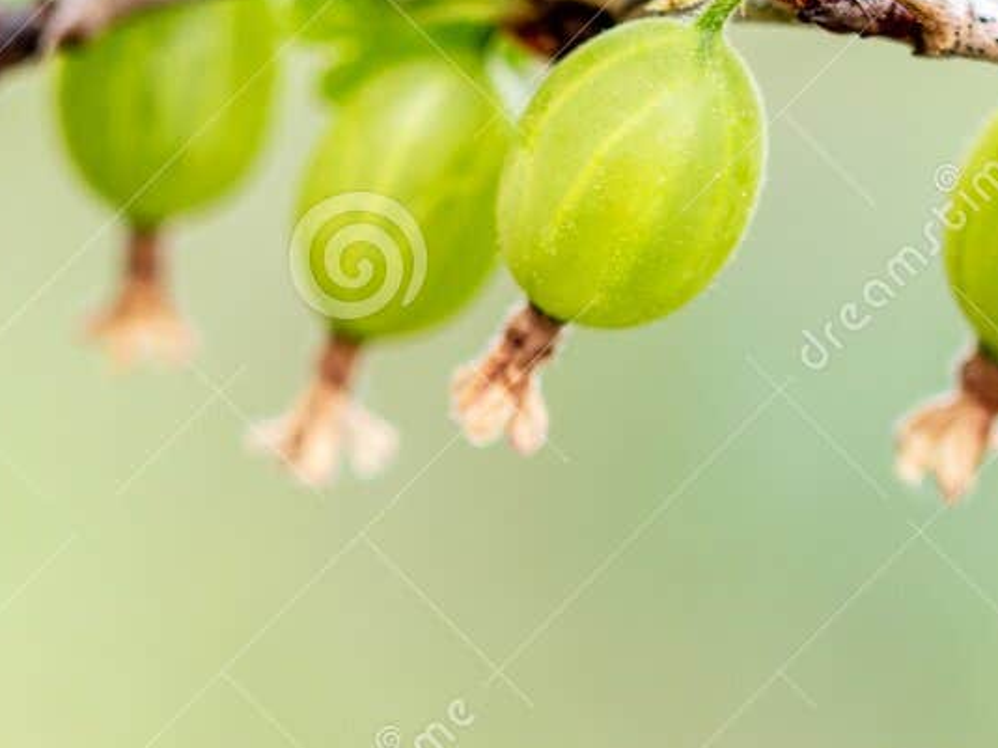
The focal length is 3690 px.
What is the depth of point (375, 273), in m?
0.193
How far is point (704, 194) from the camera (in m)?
0.170
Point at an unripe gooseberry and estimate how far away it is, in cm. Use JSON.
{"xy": [633, 174], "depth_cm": 16.9}
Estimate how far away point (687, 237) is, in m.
0.170
